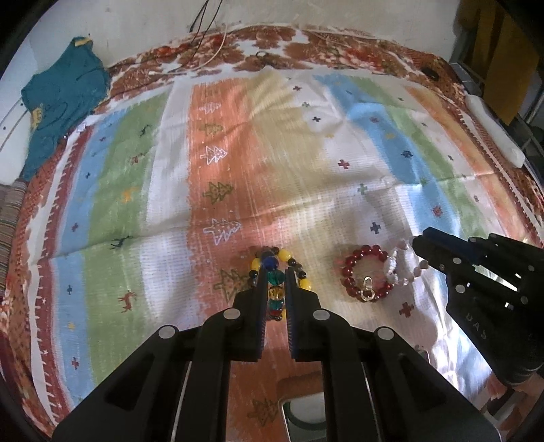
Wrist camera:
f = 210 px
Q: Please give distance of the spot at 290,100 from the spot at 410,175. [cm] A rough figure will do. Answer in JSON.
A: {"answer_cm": 27}
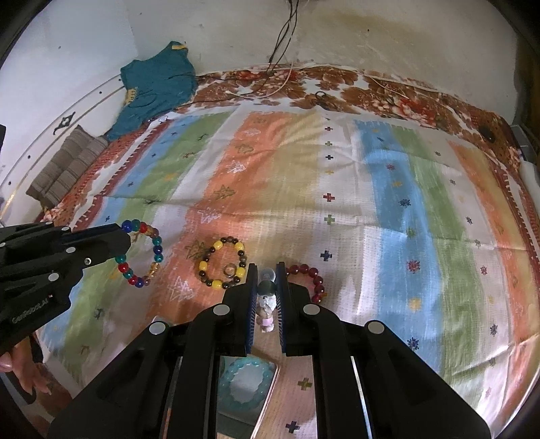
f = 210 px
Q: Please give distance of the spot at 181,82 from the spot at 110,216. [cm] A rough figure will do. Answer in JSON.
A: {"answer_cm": 71}
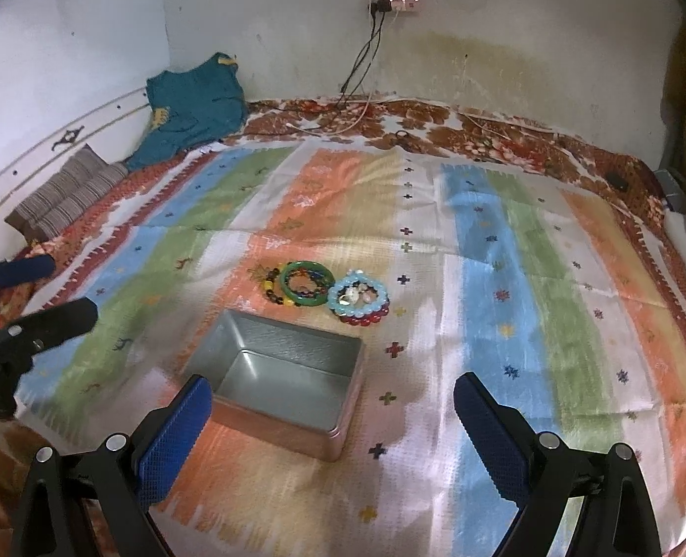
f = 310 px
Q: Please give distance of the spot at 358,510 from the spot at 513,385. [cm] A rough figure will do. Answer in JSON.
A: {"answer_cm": 21}
